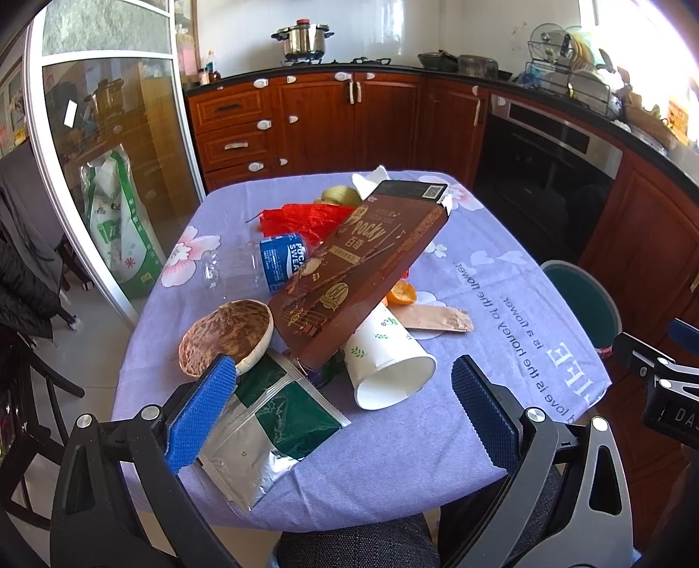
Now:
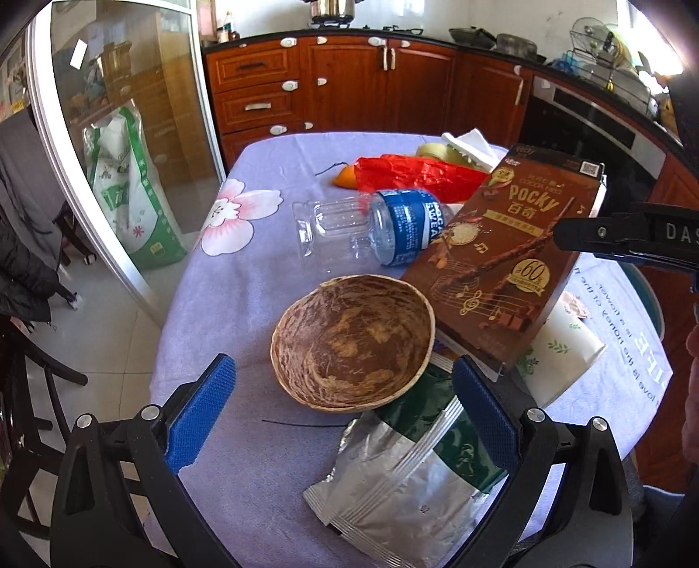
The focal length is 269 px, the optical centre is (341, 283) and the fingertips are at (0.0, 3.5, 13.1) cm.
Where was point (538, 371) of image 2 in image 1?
[349, 372]
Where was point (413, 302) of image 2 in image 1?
[268, 318]
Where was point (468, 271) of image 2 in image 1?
[302, 294]
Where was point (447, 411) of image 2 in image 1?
[268, 390]
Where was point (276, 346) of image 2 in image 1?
[185, 344]
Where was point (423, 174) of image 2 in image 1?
[309, 218]
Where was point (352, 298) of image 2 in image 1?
[240, 316]
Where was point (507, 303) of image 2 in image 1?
[313, 317]
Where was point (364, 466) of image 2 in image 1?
[220, 421]
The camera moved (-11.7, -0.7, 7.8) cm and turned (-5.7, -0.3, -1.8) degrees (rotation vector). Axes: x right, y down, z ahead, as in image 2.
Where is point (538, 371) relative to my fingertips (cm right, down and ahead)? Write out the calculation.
Match in image 1: (349, 372)
Lens distortion: too large to triangulate
Estimated depth ≈ 12.7 cm
Right of the camera ≈ 12.2 cm
Down from the camera ≈ 5.5 cm
From the fingertips = (right, down, depth) - fingertips = (12.2, 5.5, 12.7) - (0.0, 3.5, 13.1) = (12.2, 2.0, -0.4) cm
Would the fingertips close on that exact spot? no
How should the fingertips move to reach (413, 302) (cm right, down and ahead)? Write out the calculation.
Match in image 1: (268, 318)
Lens distortion: small
With the camera's turn undone = (268, 318) rotated by (5.7, 0.3, 1.8) degrees = (269, 289)
Parallax in x = 269 - 413 = -144 px
Pixels from centre = 269 - 341 = -72 px
Depth = (focal length * move right - pixels from centre * move ahead) / parallax = (269 * (-11.7) - (-72) * 7.8) / (-144) = (-3147.3 - (-561.6)) / (-144) = -2585.7 / (-144) = 18.0 cm
Right of the camera ≈ 5.0 cm
Down from the camera ≈ 1.3 cm
From the fingertips = (right, down, depth) - fingertips = (5.0, 1.3, 18.0) - (0.0, 3.5, 13.1) = (5.0, -2.2, 4.9) cm
Would the fingertips close on that exact spot? no
